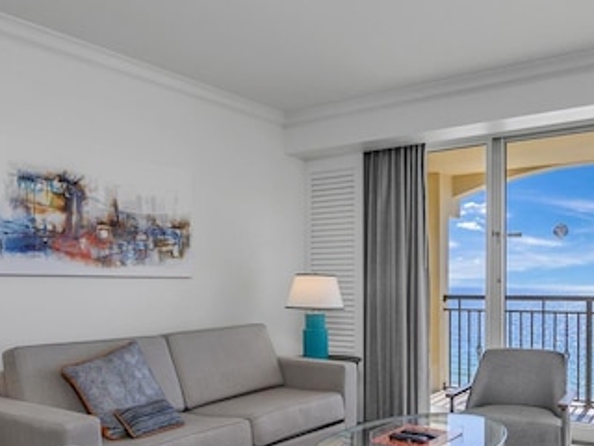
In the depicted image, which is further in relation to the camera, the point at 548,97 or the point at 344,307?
the point at 344,307

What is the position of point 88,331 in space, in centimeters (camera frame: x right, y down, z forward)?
(-129, 69, 377)

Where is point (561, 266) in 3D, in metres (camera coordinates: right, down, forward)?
(2.16, 0.36, 4.68)

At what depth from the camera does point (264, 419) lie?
11.0 feet

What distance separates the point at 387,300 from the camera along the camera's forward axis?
492 centimetres

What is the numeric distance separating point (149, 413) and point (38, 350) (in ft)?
2.21

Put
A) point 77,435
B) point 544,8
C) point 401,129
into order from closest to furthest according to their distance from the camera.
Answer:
point 77,435 → point 544,8 → point 401,129

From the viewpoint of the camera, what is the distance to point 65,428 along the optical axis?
241 cm

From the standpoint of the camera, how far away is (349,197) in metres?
5.27

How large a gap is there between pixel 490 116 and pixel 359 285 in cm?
179

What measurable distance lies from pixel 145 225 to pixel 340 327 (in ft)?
6.55

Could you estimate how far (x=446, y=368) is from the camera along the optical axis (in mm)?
5628

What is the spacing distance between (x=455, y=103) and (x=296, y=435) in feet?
8.55

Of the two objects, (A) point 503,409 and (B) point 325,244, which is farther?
(B) point 325,244

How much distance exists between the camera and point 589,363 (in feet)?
15.5

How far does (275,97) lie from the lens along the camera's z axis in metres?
4.91

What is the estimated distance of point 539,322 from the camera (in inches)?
195

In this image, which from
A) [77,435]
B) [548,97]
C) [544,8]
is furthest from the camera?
[548,97]

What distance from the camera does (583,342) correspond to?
4.76m

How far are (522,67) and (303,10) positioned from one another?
1.62m

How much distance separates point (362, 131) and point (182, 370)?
237 centimetres

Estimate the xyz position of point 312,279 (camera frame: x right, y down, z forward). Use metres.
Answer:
(0.13, 0.45, 4.64)
